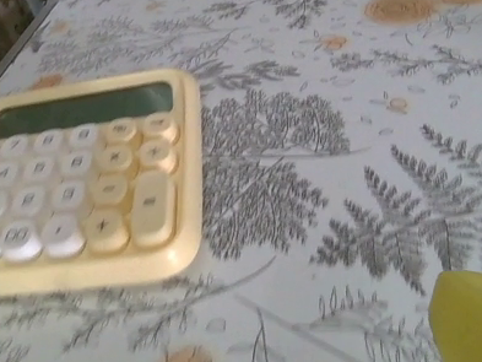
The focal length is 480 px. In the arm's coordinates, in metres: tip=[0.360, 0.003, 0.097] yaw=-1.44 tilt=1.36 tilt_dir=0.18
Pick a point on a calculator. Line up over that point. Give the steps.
Calculator: at (75, 192)
Spot straight below the gripper: below the picture
Gap right in the picture ≈ -0.062 m
Gap up in the picture ≈ 0.091 m
Picture right, in the arm's axes = (cos(yaw), sin(yaw)) = (cos(-1.44), sin(-1.44)) = (0.130, -0.991)
Picture up, in the arm's axes = (-sin(yaw), cos(yaw)) = (0.991, 0.130)
Move = gap right · picture right + gap up · picture up = -0.062 · (0.130, -0.991) + 0.091 · (0.991, 0.130) = (0.082, 0.073) m
New position = tip + move = (0.360, 0.003) + (0.082, 0.073) = (0.442, 0.076) m
Distance to move = √(0.082² + 0.073²) = 0.110 m
Lined up before the move (within 0.02 m)? 0.110 ≥ 0.02, so no
